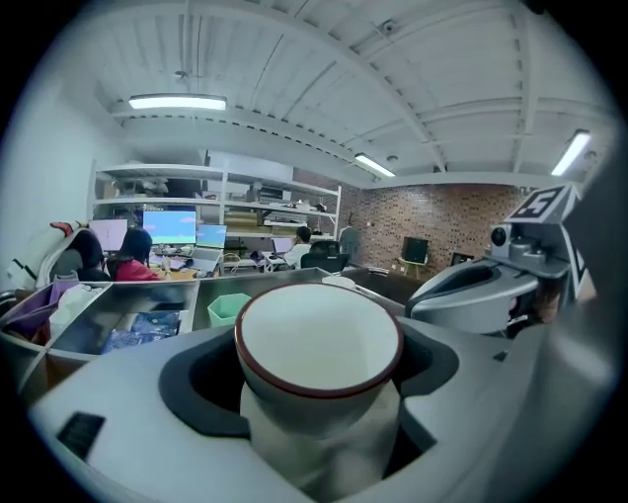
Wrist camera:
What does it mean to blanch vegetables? Boil them briefly, then cool them in ice water.
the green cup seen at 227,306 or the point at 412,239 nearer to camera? The green cup seen at 227,306.
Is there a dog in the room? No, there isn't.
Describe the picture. A fisheye view from a gripper shows a white cup with a brown rim up close, with bins, people at computers, white shelves and a brick wall behind it.
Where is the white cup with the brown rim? It is between the dark jaws of the gripper.
